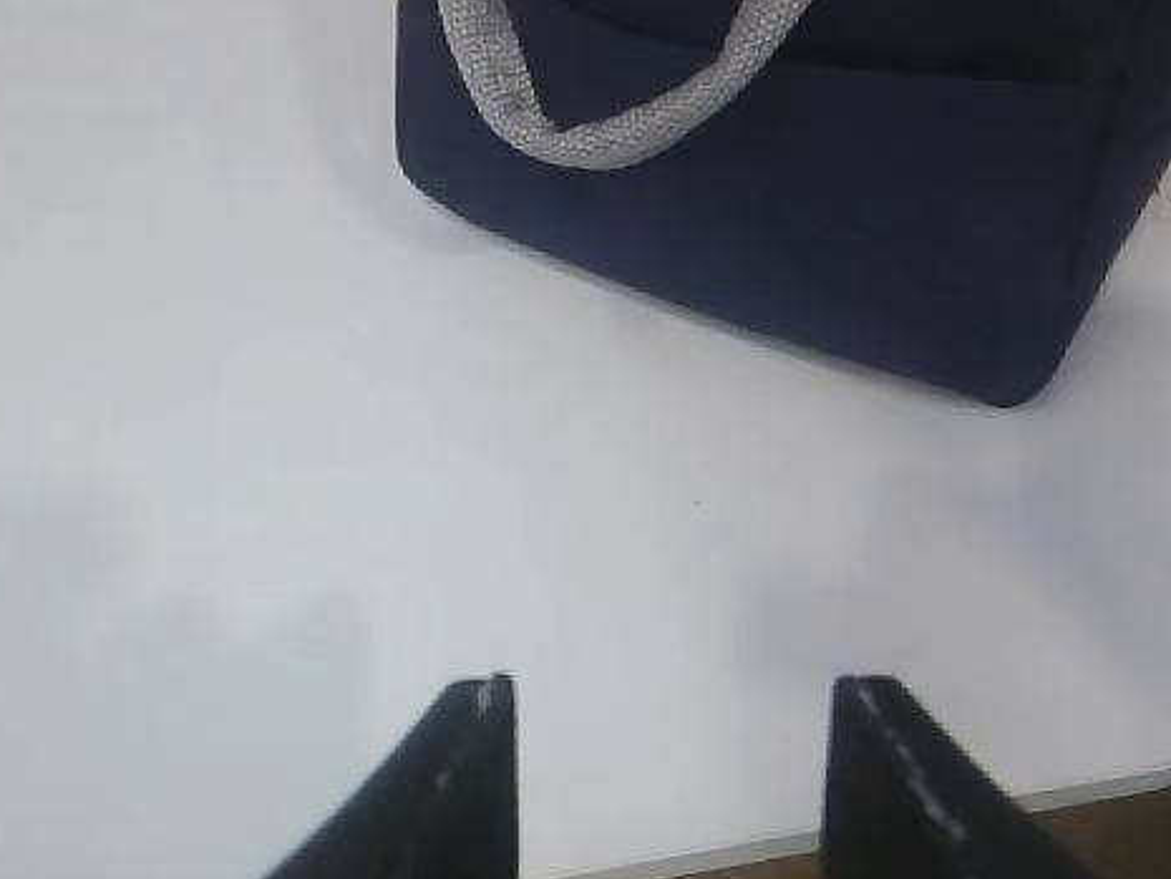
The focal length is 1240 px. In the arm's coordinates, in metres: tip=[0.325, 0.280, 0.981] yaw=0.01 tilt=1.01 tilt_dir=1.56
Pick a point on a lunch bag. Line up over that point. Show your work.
Lunch bag: pixel (854, 182)
Where the gripper would land: below the image
Gap right in the image ≈ 0.049 m
Gap up in the image ≈ 0.193 m
Image right, in the arm's axes = (cos(yaw), sin(yaw)) = (cos(0.01), sin(0.01)) = (1.000, 0.010)
Image up, in the arm's axes = (-sin(yaw), cos(yaw)) = (-0.010, 1.000)
Move = gap right × image right + gap up × image up = 0.049 × (1.000, 0.010) + 0.193 × (-0.010, 1.000) = (0.047, 0.193) m
Goal = tip + move = (0.325, 0.280) + (0.047, 0.193) = (0.372, 0.473) m
Distance to move = √(0.047² + 0.193²) = 0.199 m
Already lined up (within 0.02 m)? 0.199 ≥ 0.02, so no
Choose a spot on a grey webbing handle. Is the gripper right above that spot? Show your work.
Grey webbing handle: pixel (600, 139)
Where the gripper would land: below the image
Gap right in the image ≈ -0.013 m
Gap up in the image ≈ 0.179 m
Image right, in the arm's axes = (cos(yaw), sin(yaw)) = (cos(0.01), sin(0.01)) = (1.000, 0.010)
Image up, in the arm's axes = (-sin(yaw), cos(yaw)) = (-0.010, 1.000)
Move = gap right × image right + gap up × image up = -0.013 × (1.000, 0.010) + 0.179 × (-0.010, 1.000) = (-0.015, 0.179) m
Goal = tip + move = (0.325, 0.280) + (-0.015, 0.179) = (0.310, 0.459) m
Distance to move = √((-0.015)² + 0.179²) = 0.180 m
Lined up (within 0.02 m)? 0.180 ≥ 0.02, so no
